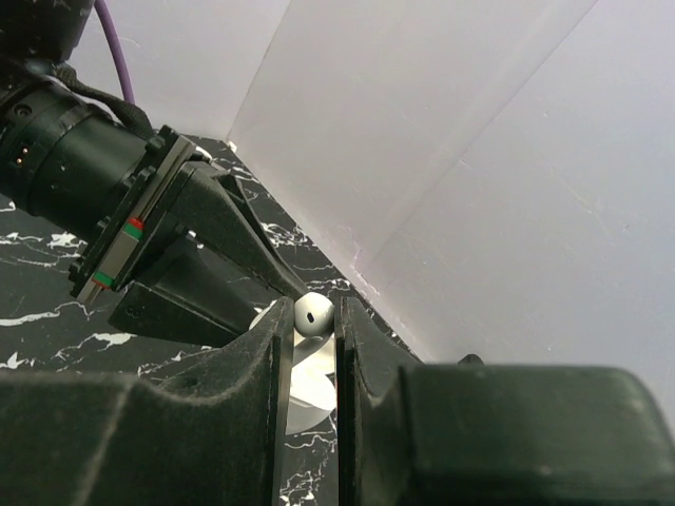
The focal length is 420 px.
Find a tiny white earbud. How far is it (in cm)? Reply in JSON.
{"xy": [314, 310], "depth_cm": 14.7}
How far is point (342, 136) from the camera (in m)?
0.670
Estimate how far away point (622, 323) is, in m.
0.466
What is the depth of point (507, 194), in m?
0.534
